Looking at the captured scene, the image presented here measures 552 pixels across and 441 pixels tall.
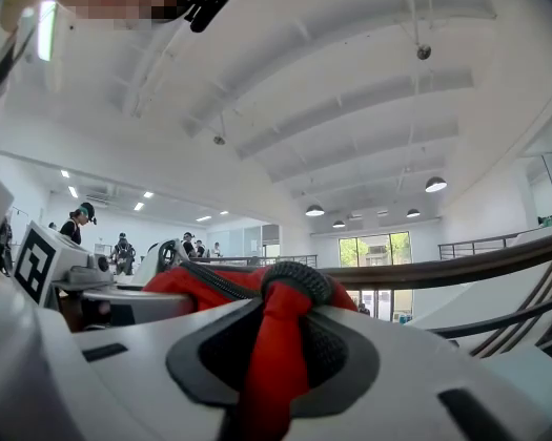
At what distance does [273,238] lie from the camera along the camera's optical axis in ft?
19.35

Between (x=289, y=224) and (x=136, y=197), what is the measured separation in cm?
580.0

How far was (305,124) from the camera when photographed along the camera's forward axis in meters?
2.96

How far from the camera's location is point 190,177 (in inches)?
119.32

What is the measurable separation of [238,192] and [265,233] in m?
2.38

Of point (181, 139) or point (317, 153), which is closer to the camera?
point (181, 139)

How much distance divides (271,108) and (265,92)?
374 millimetres

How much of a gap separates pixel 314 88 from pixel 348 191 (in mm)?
3916

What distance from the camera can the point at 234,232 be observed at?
6.18 m

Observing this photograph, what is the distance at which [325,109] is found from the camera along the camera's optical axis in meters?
2.67

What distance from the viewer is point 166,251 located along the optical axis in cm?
75.9

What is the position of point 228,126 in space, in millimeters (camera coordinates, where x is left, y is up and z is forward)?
(999, 2003, 3021)

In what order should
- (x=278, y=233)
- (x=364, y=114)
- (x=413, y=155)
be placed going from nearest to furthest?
(x=364, y=114)
(x=413, y=155)
(x=278, y=233)

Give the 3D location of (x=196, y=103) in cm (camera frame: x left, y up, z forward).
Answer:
(141.0, 208.9, 227.4)

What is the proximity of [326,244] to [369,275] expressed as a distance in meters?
7.02

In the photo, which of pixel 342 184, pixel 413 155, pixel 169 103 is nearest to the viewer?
pixel 169 103

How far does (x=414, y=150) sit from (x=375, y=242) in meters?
4.03

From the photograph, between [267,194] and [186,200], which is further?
[267,194]

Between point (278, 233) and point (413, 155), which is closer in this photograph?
point (413, 155)

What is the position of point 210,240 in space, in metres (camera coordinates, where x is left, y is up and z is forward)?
(2.796, -0.876, 6.480)

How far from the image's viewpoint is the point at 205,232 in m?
6.57

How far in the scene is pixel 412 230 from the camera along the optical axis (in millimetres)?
5205

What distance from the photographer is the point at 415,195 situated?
15.417ft
